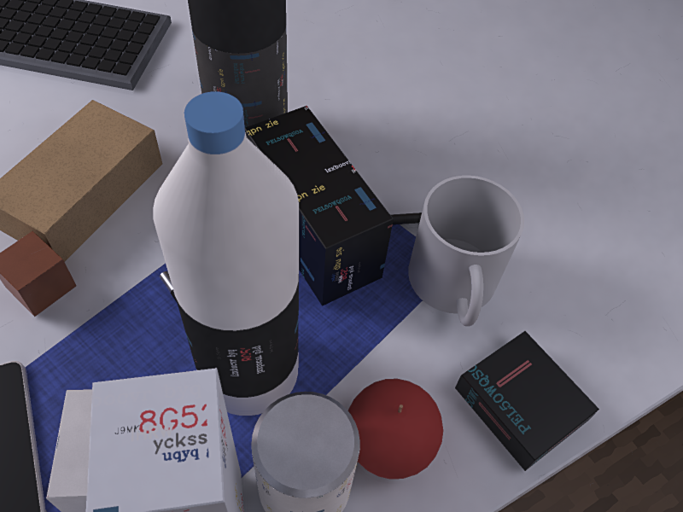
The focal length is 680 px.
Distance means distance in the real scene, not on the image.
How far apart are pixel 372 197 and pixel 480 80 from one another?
0.33 m

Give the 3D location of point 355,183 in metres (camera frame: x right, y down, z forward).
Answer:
(0.013, -0.065, 0.608)

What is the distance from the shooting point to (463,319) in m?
0.60

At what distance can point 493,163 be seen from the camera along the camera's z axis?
30.03 inches

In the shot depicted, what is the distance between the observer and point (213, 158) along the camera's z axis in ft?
1.17

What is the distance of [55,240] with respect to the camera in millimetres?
630

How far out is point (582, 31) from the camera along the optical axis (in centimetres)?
90.6

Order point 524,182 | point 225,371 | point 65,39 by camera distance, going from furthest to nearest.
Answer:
point 65,39, point 524,182, point 225,371

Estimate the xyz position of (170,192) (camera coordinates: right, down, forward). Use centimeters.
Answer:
(-9.7, -3.6, 38.6)

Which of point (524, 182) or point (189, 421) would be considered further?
point (524, 182)

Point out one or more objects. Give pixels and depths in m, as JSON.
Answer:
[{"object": "box", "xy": [525, 399], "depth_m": 0.573}, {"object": "mug", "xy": [466, 227], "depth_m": 0.675}, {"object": "bottle", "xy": [233, 255], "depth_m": 0.387}, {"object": "can", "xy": [305, 454], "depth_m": 0.455}]

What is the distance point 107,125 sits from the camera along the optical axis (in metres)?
0.69

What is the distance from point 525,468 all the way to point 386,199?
0.30m

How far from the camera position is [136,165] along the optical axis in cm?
69.2

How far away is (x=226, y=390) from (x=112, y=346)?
13.8cm

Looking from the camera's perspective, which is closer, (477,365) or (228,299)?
(228,299)

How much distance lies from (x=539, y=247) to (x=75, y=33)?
59.9 centimetres

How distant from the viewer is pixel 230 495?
1.313 feet
